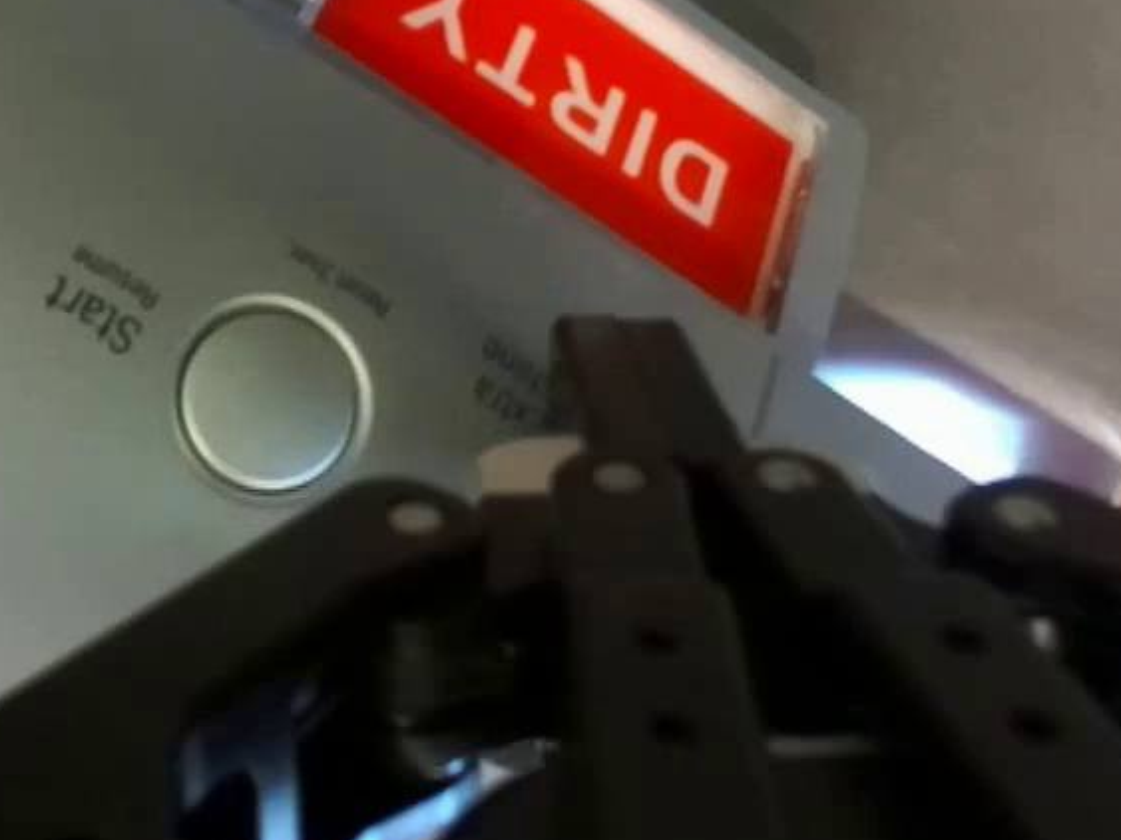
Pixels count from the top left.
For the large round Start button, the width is 2 centimeters.
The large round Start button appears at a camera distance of 16 centimeters.
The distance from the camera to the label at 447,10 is 20 centimeters.
